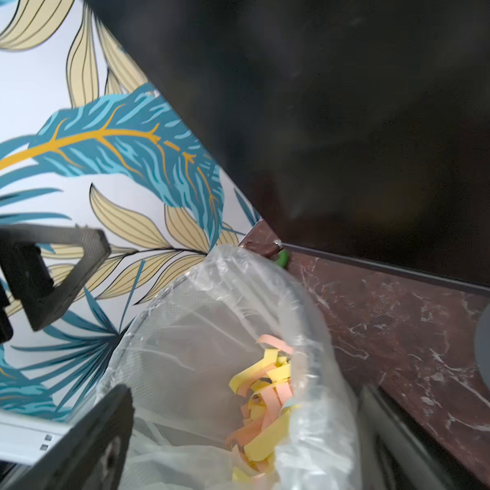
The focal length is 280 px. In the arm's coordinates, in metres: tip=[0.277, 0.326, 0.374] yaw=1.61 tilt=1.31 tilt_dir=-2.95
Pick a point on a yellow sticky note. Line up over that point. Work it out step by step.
Yellow sticky note: at (271, 353)
Where the gripper would land: (327, 452)
Gap right in the picture ≈ -0.113 m
Gap up in the picture ≈ 0.154 m
Picture right, in the arm's axes = (cos(yaw), sin(yaw)) = (cos(1.61), sin(1.61)) = (-0.039, 0.999)
Picture up, in the arm's axes = (-sin(yaw), cos(yaw)) = (-0.999, -0.039)
Move = gap right × picture right + gap up × picture up = -0.113 × (-0.039, 0.999) + 0.154 × (-0.999, -0.039) = (-0.149, -0.119) m
New position = tip + move = (0.277, 0.326) + (-0.149, -0.119) = (0.128, 0.207) m
Distance to move = √((-0.149)² + (-0.119)²) = 0.191 m
Lined up before the move (within 0.02 m)? 0.191 ≥ 0.02, so no
